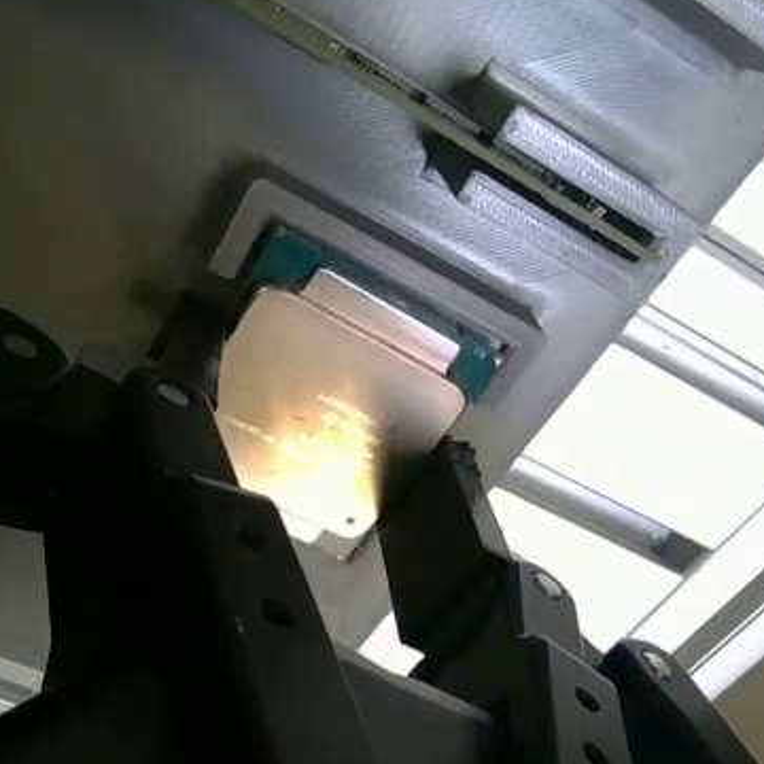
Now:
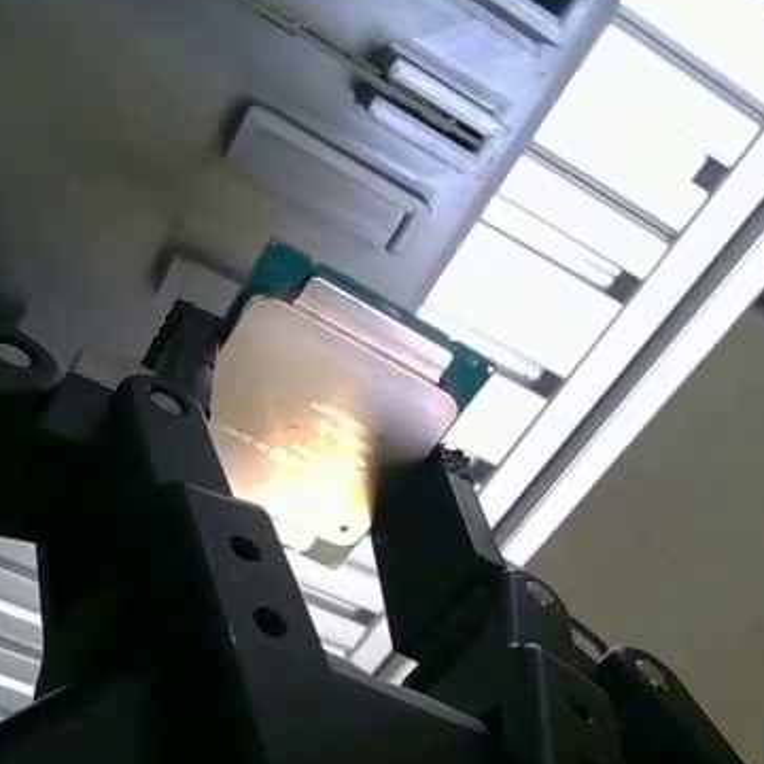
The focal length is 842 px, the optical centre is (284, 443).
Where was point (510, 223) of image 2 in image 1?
[651, 337]
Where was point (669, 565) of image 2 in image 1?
hidden
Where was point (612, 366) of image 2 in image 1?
out of view
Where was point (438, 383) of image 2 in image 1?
moved
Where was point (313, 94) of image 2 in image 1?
[357, 153]
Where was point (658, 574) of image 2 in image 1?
hidden
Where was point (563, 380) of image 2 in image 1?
[709, 551]
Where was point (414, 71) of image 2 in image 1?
[544, 127]
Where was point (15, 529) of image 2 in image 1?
on the gripper
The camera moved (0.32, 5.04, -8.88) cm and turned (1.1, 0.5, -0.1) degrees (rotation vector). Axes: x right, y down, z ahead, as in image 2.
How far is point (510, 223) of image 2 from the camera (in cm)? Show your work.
In image 1: (651, 337)
Lens distortion: small
With the camera's turn undone = (651, 337) rotated by (-1.1, -0.5, 0.1) degrees = (642, 354)
Disparity in x = 642 - 510 = 132 px
Pixels from centre = 642 - 284 = 358 px
Depth = (focal length * move right - pixels from centre * move ahead) / disparity = (842 * 0.32 - 358 * (-8.88)) / 132 = (269.44 - (-3179.04)) / 132 = 3448.48 / 132 = 26.1 cm
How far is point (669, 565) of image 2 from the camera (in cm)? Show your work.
In image 1: hidden, so can't triangulate
Estimated depth: about 136.5 cm
